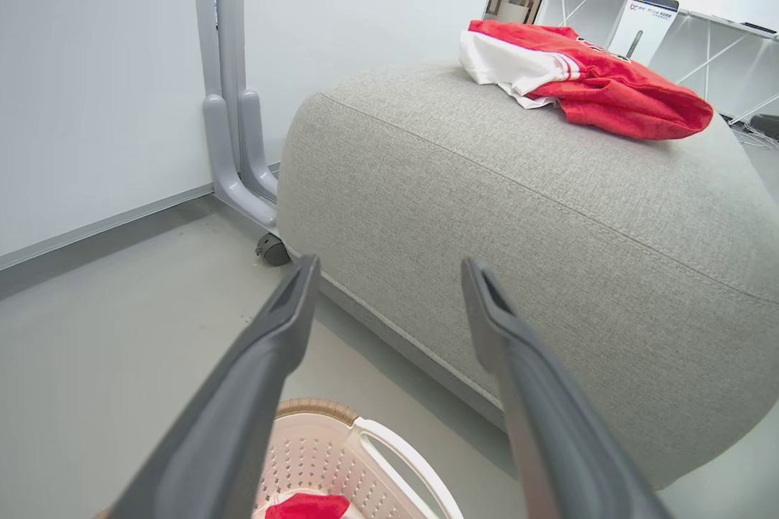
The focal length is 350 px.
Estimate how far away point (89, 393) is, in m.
0.400
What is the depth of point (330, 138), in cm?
38.4
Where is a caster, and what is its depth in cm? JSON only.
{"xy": [272, 249], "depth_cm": 59.2}
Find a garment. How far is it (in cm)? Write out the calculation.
Location: (547, 67)
Endpoints: (461, 40), (710, 119)
Apparent size = sqrt((710 - 461)**2 + (119 - 40)**2) = 261 px
Real size ~ 26.2 cm
Distance = focal length * real size / apparent size = 350 * 26.2 / 261 = 35.1 cm
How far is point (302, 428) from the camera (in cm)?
30.0
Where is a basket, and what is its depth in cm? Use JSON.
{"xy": [323, 460], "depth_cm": 31.7}
